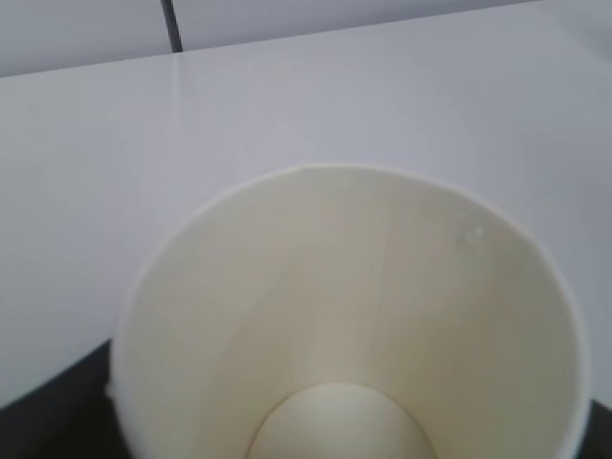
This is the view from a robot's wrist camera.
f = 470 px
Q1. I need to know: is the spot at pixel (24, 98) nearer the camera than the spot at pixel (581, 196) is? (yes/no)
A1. no

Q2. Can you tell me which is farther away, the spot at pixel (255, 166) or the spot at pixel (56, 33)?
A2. the spot at pixel (56, 33)

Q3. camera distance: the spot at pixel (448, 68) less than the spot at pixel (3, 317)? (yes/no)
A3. no

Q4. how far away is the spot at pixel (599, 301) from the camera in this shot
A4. 17.2 cm

